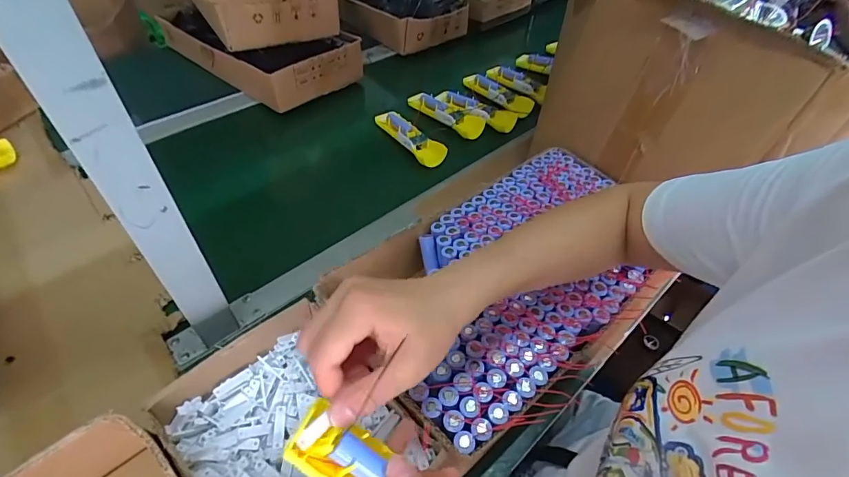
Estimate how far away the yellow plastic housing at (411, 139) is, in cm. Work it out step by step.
Endpoints: (375, 116), (442, 162)
Actual size ≈ 14.3 cm
Apparent size = √((442 − 375)² + (162 − 116)²) = 81 px
Focal length ≈ 430 px
Distance from the camera = focal length × actual size ÷ apparent size = 430 × 14.3 ÷ 81 = 75.9 cm
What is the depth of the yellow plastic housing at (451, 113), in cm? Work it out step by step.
Endpoints: (409, 97), (482, 133)
Actual size ≈ 15.1 cm
Apparent size = √((482 − 409)² + (133 − 97)²) = 81 px
Distance from the camera = focal length × actual size ÷ apparent size = 430 × 15.1 ÷ 81 = 80.2 cm
